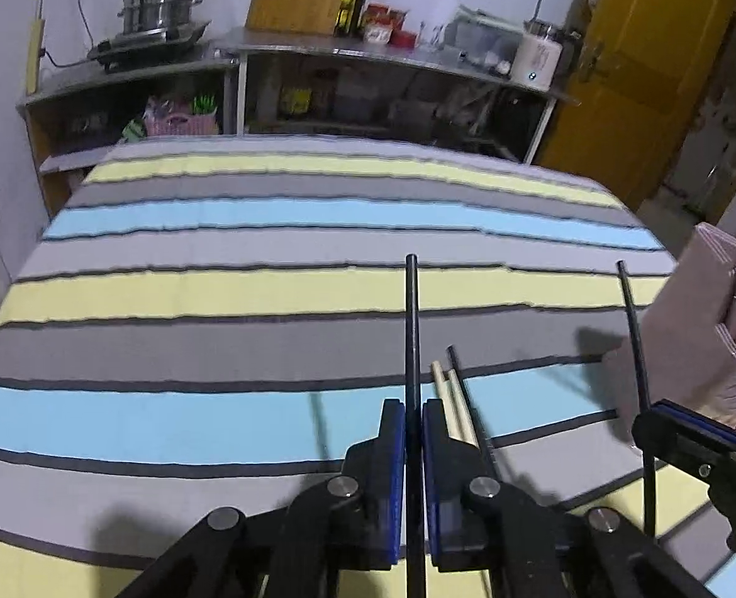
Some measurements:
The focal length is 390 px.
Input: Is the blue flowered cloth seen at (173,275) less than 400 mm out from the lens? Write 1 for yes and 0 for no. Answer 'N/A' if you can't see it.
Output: N/A
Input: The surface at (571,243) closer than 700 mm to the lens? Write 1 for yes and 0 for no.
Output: 1
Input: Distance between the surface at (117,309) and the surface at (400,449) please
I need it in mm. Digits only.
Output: 239
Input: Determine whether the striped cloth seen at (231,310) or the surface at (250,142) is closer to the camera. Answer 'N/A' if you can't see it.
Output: striped cloth seen at (231,310)
